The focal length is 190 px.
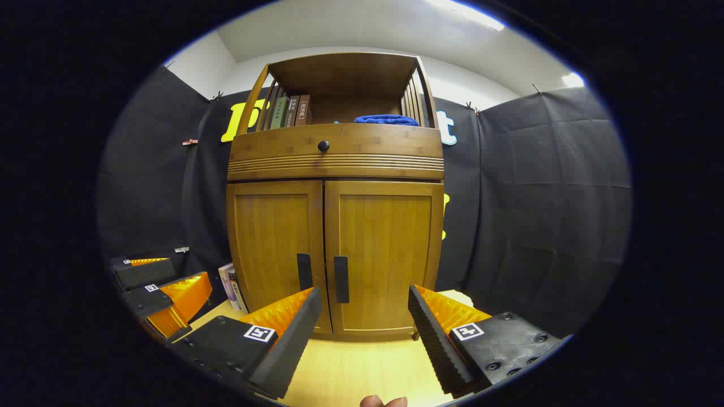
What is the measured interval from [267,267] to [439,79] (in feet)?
5.980

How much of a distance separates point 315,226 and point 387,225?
16.1 centimetres

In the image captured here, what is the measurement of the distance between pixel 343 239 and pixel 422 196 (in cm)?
21.1

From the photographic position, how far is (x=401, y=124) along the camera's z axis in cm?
46.8

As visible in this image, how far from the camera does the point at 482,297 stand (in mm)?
929

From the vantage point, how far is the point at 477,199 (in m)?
1.105

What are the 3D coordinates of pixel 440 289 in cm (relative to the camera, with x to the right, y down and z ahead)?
(57.5, 68.3, 113.3)

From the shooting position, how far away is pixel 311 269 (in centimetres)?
37.5

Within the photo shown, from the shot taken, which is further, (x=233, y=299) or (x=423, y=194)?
(x=233, y=299)

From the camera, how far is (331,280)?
401 millimetres

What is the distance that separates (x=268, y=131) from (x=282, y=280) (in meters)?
0.437

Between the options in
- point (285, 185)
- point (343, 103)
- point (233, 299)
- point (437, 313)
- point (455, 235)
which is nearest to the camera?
point (437, 313)

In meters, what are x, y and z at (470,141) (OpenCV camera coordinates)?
(0.795, -0.557, 1.088)

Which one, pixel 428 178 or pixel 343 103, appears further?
pixel 343 103

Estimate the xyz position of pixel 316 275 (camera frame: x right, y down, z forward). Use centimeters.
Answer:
(-11.5, 18.8, 40.6)

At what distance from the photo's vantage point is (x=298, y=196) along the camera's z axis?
396 mm

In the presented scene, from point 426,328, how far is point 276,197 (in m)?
0.411

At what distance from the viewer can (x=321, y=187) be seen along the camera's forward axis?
394 mm

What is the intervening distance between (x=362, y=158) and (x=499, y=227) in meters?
1.053

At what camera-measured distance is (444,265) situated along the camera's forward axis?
111.5 cm

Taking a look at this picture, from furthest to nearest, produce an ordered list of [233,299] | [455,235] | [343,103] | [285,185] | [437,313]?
[455,235]
[343,103]
[233,299]
[285,185]
[437,313]

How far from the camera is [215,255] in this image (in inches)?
29.31

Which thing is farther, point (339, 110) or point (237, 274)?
point (339, 110)
